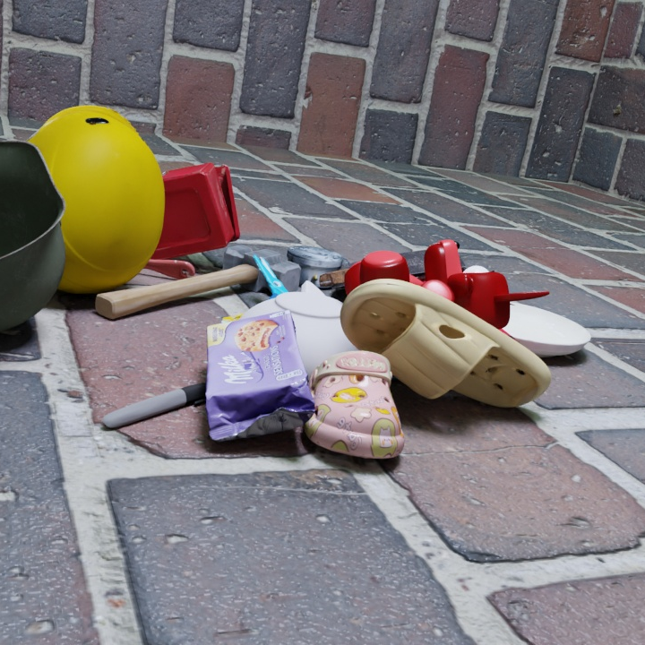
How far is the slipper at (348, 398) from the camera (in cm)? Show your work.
Edge pixels: (355, 350), (355, 457)
Real span across the line of sight ≈ 10.3 cm
Span in pixels = 457 − 350 = 107 px
Focal length ≈ 820 px
Distance = focal length × real span ÷ span in pixels = 820 × 10.3 ÷ 107 = 78.9 cm
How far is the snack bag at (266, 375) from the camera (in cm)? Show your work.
Edge pixels: (262, 314), (261, 435)
Real span across the line of sight ≈ 11.8 cm
Span in pixels = √((262 − 261)² + (435 − 314)²) = 121 px
Distance = focal length × real span ÷ span in pixels = 820 × 11.8 ÷ 121 = 80.0 cm
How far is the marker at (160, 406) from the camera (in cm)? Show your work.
Edge pixels: (101, 423), (205, 391)
Real span across the line of sight ≈ 10.2 cm
Span in pixels = √((205 − 101)² + (423 − 391)²) = 109 px
Distance = focal length × real span ÷ span in pixels = 820 × 10.2 ÷ 109 = 76.7 cm
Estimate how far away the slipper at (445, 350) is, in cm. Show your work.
Edge pixels: (348, 294), (530, 402)
Real span across the line of sight ≈ 21.9 cm
Span in pixels = √((530 − 348)² + (402 − 294)²) = 212 px
Distance = focal length × real span ÷ span in pixels = 820 × 21.9 ÷ 212 = 84.7 cm
